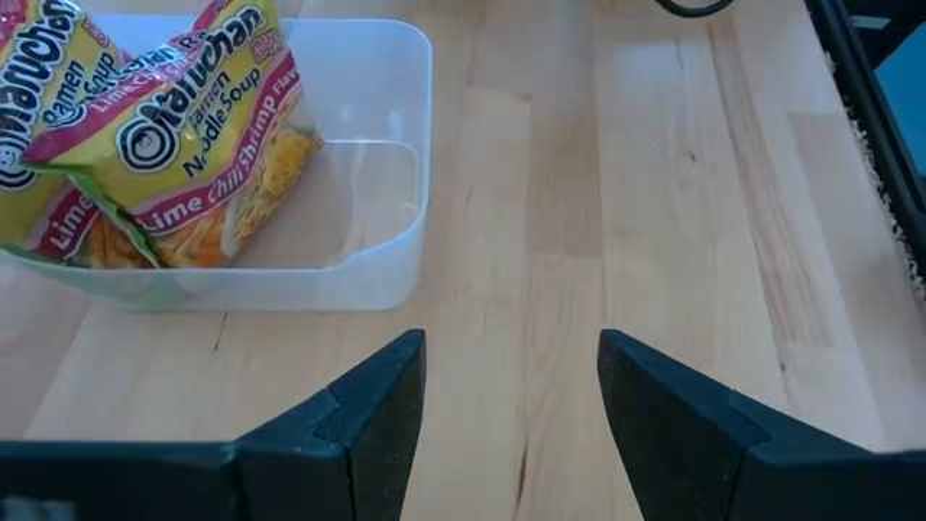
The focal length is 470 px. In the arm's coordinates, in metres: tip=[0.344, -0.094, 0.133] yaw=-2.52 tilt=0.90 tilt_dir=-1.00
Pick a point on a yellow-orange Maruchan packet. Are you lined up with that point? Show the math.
Yellow-orange Maruchan packet: at (184, 146)
Where the gripper would land, going straight down: (470, 452)
Error right in the picture ≈ -0.124 m
Error up in the picture ≈ 0.100 m
Picture right, in the arm's axes = (cos(yaw), sin(yaw)) = (cos(-2.52), sin(-2.52)) = (-0.813, -0.582)
Picture up, in the arm's axes = (-sin(yaw), cos(yaw)) = (0.582, -0.813)
Move = error right × picture right + error up × picture up = -0.124 × (-0.813, -0.582) + 0.100 × (0.582, -0.813) = (0.159, -0.009) m
New position = tip + move = (0.344, -0.094) + (0.159, -0.009) = (0.503, -0.103) m
Length of the move = √(0.159² + (-0.009)²) = 0.159 m
Lined up (within 0.02 m)? 0.159 ≥ 0.02, so no
